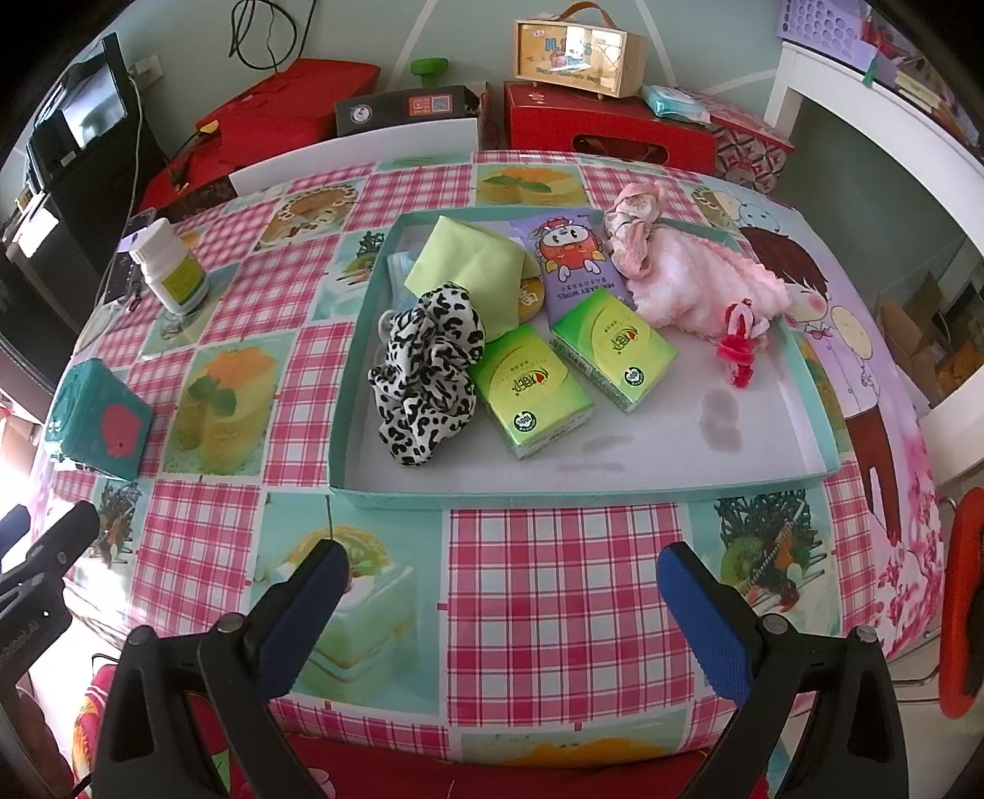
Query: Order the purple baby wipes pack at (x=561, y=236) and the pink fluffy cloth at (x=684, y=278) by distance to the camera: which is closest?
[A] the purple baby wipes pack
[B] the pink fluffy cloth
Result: B
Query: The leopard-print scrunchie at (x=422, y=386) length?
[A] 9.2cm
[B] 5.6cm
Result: A
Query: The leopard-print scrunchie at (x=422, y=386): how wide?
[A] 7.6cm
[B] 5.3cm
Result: B
